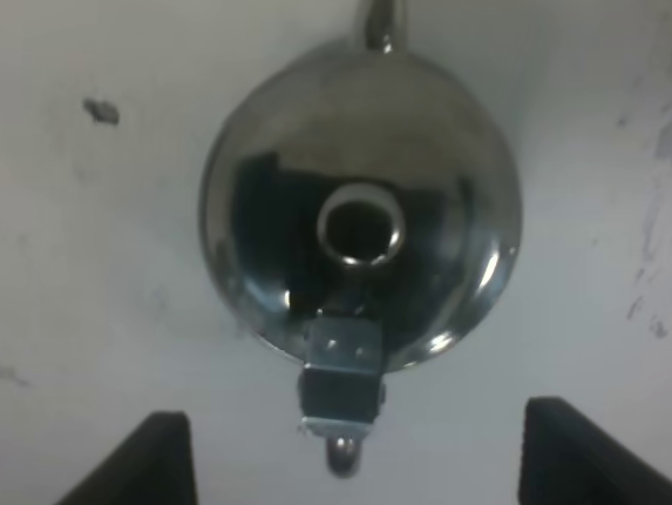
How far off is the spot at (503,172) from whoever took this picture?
154 mm.

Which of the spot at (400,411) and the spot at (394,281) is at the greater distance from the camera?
The spot at (400,411).

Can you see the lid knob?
Yes.

